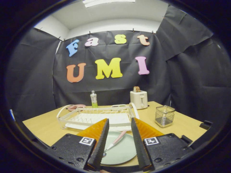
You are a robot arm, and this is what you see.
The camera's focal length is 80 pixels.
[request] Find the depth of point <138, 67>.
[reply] 96.4cm, roughly.
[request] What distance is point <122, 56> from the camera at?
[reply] It's about 97.8cm away.
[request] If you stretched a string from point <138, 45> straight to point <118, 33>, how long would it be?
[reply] They're about 43.1cm apart.
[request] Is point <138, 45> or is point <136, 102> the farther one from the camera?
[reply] It would be point <138, 45>.
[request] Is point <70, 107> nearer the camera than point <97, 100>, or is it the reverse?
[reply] I'd say point <70, 107>.
